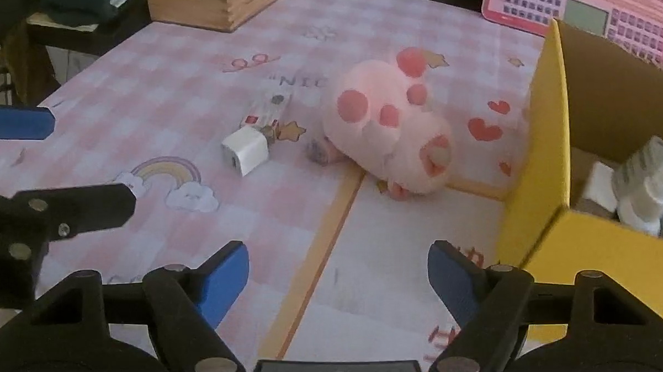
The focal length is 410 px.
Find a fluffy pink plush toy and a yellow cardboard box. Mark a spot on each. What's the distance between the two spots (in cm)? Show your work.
Fluffy pink plush toy: at (378, 120), depth ≈ 27.2 cm
Yellow cardboard box: at (599, 100), depth ≈ 31.3 cm
Gap across the image ≈ 20.9 cm
Depth gap = 31.3 - 27.2 = 4.1 cm
Straight-line distance = √(gap across the image² + depth gap²) = √(20.9² + 4.1²) = 21.3 cm
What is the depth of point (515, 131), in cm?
37.2
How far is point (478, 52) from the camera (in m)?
0.485
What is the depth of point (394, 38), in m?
0.499
